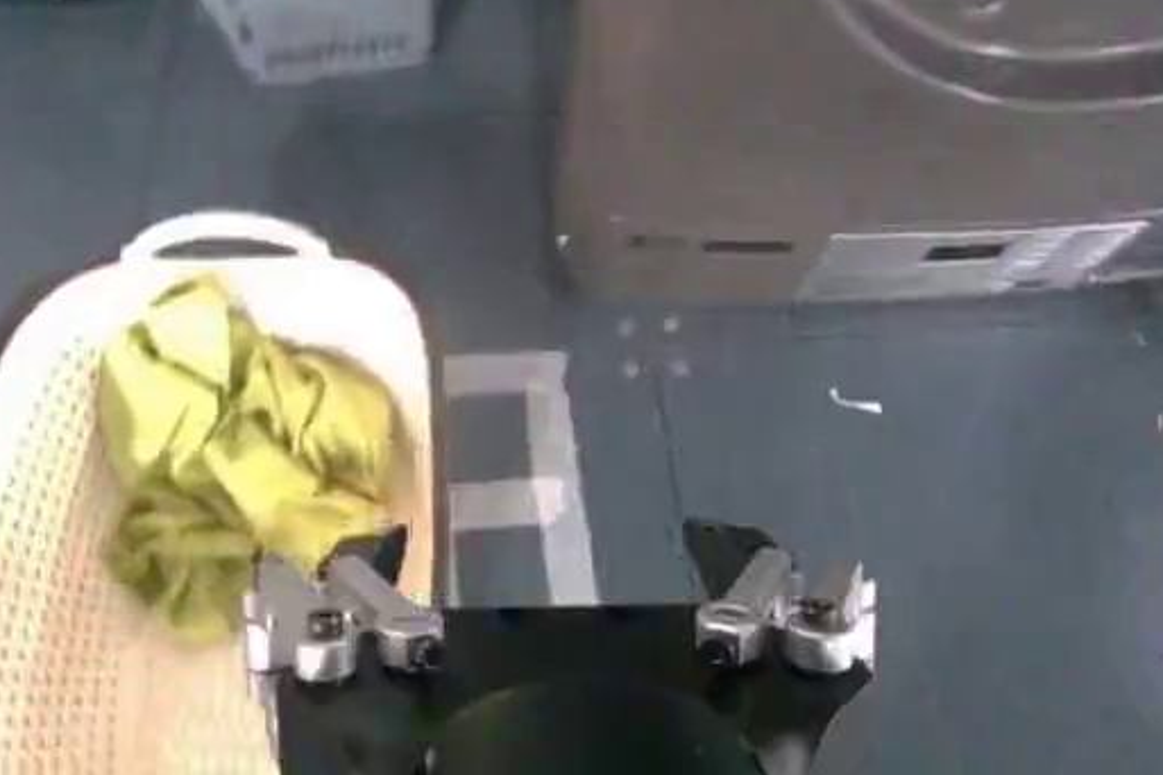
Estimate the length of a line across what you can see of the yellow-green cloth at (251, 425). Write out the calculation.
Actual span ≈ 21.8 cm
Opposite edges: (109, 519), (352, 360)
Span in the image = √((352 − 109)² + (519 − 360)²) = 290 px
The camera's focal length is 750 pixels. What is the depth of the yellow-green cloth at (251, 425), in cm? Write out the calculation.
Depth = focal length × actual span ÷ span in the image = 750 × 21.8 ÷ 290 = 56.4 cm
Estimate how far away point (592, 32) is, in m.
0.47
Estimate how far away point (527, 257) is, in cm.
74.9
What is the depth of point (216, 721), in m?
0.54
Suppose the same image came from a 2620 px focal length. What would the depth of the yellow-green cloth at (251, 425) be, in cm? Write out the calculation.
Depth = focal length × actual span ÷ span in the image = 2620 × 21.8 ÷ 290 = 197.0 cm
